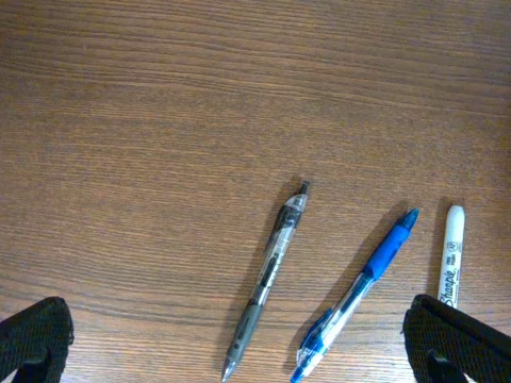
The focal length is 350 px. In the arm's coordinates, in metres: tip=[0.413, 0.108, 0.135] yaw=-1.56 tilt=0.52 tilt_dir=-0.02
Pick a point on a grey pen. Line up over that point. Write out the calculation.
Grey pen: at (268, 270)
Going straight down, the gripper lands at: (238, 253)
Offset right in the picture ≈ 0.020 m
Offset up in the picture ≈ -0.010 m
Picture right, in the arm's axes = (cos(yaw), sin(yaw)) = (cos(-1.56), sin(-1.56)) = (0.011, -1.000)
Picture up, in the arm's axes = (-sin(yaw), cos(yaw)) = (1.000, 0.011)
Move = offset right × picture right + offset up × picture up = 0.020 × (0.011, -1.000) + (-0.010) × (1.000, 0.011) = (-0.010, -0.020) m
Target = tip + move = (0.413, 0.108) + (-0.010, -0.020) = (0.403, 0.088) m
Distance to move = √((-0.010)² + (-0.020)²) = 0.022 m
Lined up already (within 0.02 m)? 0.022 ≥ 0.02, so no
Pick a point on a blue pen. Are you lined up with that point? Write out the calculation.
Blue pen: at (360, 287)
Going straight down, the gripper lands at: (238, 253)
Offset right in the picture ≈ 0.082 m
Offset up in the picture ≈ -0.022 m
Picture right, in the arm's axes = (cos(yaw), sin(yaw)) = (cos(-1.56), sin(-1.56)) = (0.011, -1.000)
Picture up, in the arm's axes = (-sin(yaw), cos(yaw)) = (1.000, 0.011)
Move = offset right × picture right + offset up × picture up = 0.082 × (0.011, -1.000) + (-0.022) × (1.000, 0.011) = (-0.021, -0.082) m
Target = tip + move = (0.413, 0.108) + (-0.021, -0.082) = (0.392, 0.026) m
Distance to move = √((-0.021)² + (-0.082)²) = 0.085 m
Lined up (within 0.02 m)? 0.085 ≥ 0.02, so no
